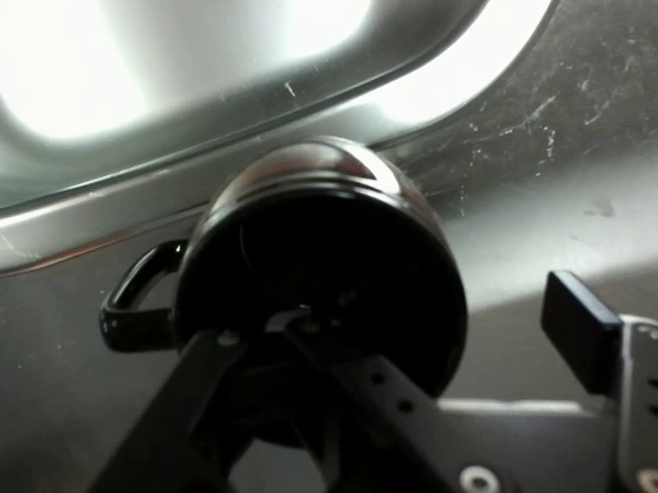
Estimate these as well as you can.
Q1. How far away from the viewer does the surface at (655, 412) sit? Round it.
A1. 3 inches.

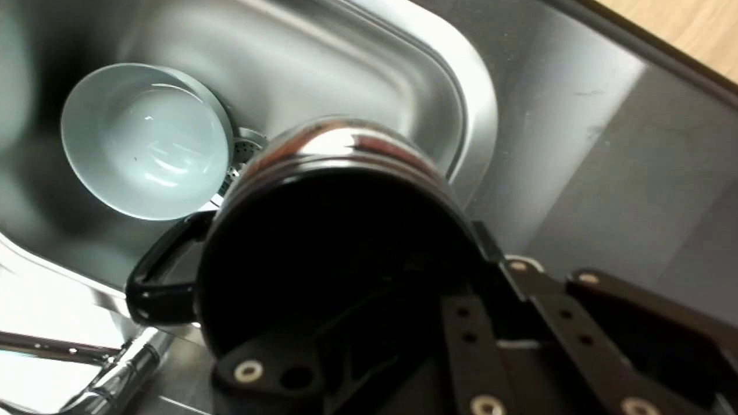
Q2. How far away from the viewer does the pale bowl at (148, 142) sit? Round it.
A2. 21 inches.

